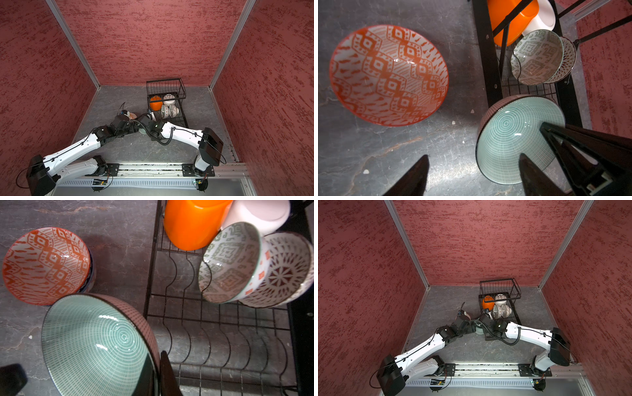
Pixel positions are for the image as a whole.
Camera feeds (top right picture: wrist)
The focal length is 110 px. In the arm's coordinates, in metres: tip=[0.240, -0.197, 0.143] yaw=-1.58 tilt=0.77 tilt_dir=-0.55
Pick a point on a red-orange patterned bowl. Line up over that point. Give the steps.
Red-orange patterned bowl: pixel (389, 75)
Going straight down, the gripper lands at: (441, 138)
Gap right in the image ~ -0.086 m
Gap up in the image ~ 0.094 m
Image right, in the arm's axes = (cos(yaw), sin(yaw)) = (cos(-1.58), sin(-1.58)) = (-0.009, -1.000)
Image up, in the arm's axes = (-sin(yaw), cos(yaw)) = (1.000, -0.009)
Move = gap right * image right + gap up * image up = -0.086 * (-0.009, -1.000) + 0.094 * (1.000, -0.009) = (0.095, 0.085) m
Target = tip + move = (0.240, -0.197) + (0.095, 0.085) = (0.335, -0.112) m
Length of the move = sqrt(0.095**2 + 0.085**2) = 0.127 m
Already lined up (within 0.02 m)? 0.127 >= 0.02, so no
